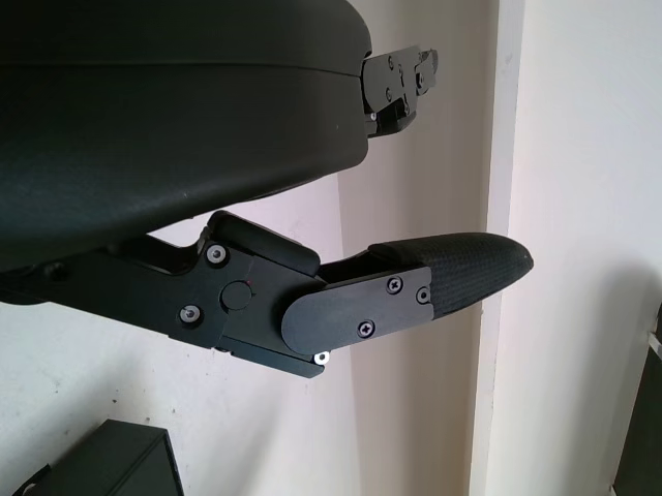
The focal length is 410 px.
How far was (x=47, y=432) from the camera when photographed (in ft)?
0.461

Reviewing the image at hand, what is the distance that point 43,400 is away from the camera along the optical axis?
0.458ft

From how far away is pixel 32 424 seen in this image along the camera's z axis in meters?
0.136

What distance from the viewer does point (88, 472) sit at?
13.6cm

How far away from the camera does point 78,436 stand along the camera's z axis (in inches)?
5.97

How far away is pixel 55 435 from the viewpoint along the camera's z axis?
14.3 centimetres

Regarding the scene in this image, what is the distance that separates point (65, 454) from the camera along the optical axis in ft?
0.484
